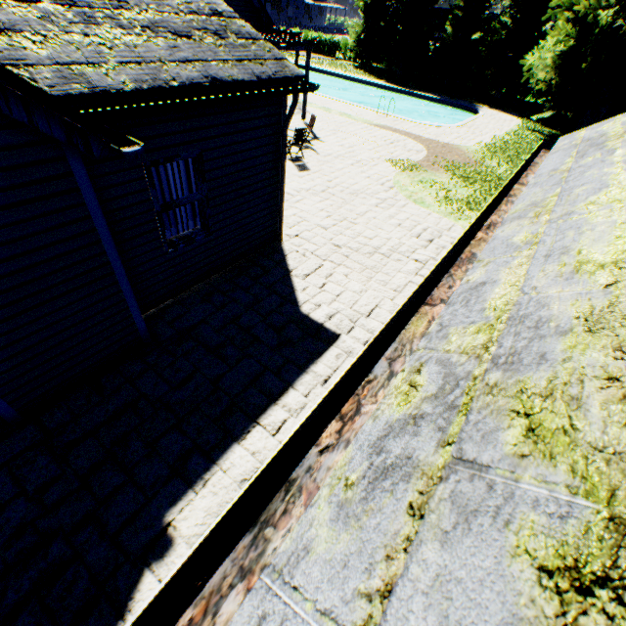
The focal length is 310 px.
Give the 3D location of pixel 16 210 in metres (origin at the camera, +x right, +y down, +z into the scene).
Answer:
(-2.98, -1.03, 3.14)

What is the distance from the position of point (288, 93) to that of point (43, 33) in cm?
334

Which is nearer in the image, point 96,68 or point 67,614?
point 67,614

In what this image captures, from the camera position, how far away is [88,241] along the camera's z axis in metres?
3.84

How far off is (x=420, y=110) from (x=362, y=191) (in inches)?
881

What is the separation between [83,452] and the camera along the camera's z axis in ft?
13.3

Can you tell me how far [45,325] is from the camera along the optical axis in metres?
3.92

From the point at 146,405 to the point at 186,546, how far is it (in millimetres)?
1954

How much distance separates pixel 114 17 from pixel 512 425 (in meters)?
5.74

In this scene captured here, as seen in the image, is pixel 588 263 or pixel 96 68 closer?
pixel 588 263

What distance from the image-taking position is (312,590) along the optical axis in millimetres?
663

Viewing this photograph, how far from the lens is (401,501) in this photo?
752mm

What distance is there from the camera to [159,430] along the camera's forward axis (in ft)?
14.3

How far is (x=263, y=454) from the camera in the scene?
4.28 m

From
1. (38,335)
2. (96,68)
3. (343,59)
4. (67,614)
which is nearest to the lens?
(67,614)

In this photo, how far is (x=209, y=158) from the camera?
5.32 metres

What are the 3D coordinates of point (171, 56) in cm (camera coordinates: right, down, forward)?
(-188, -342, 417)

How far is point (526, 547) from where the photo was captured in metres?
0.58

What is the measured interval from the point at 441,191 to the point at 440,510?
42.5ft

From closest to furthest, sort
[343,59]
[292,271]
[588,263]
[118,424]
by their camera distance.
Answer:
1. [588,263]
2. [118,424]
3. [292,271]
4. [343,59]

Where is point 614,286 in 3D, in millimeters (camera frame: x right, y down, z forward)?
(1075, -96, 1115)

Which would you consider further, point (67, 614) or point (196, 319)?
point (196, 319)

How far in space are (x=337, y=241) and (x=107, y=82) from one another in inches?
226
